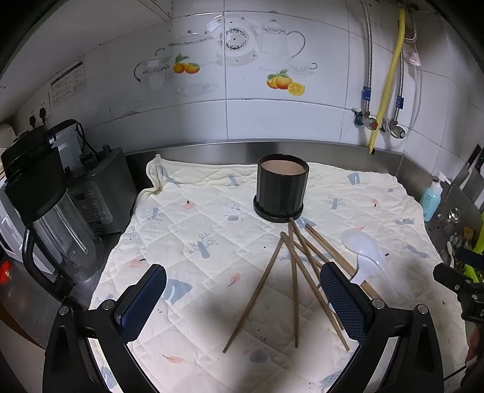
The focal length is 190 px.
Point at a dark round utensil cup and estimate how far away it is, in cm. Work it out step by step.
Location: (278, 199)
Edges: (257, 185), (304, 191)
Size in the image = √((304 − 257)² + (191 − 185)²) = 47 px
Actual size ≈ 9.5 cm
Distance = focal length × actual size ÷ size in the image = 190 × 9.5 ÷ 47 = 38.4 cm
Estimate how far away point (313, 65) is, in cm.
33.9
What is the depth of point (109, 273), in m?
0.271
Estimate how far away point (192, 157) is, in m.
0.458
